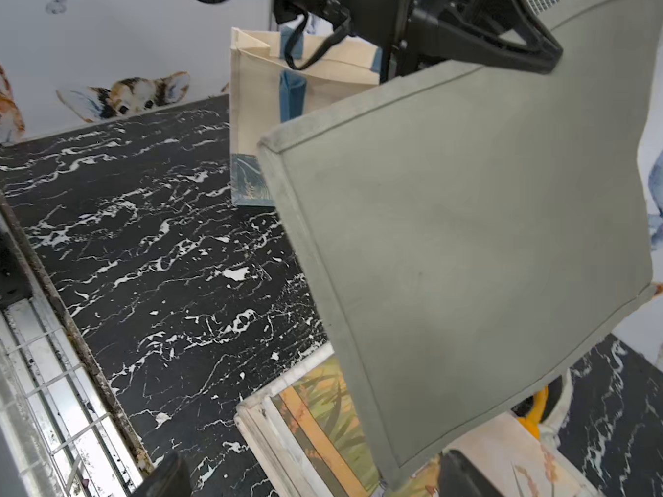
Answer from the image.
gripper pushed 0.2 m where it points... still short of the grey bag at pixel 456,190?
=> nope
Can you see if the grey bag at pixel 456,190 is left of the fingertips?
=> nope
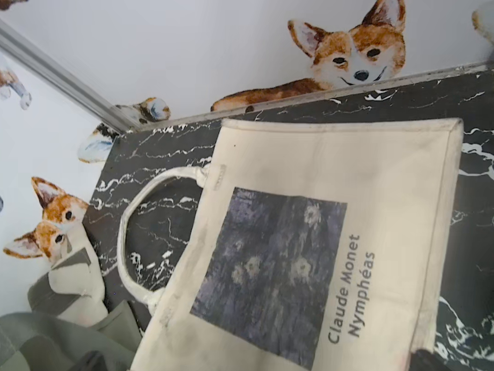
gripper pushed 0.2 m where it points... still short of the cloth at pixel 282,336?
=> nope
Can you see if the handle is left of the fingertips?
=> yep
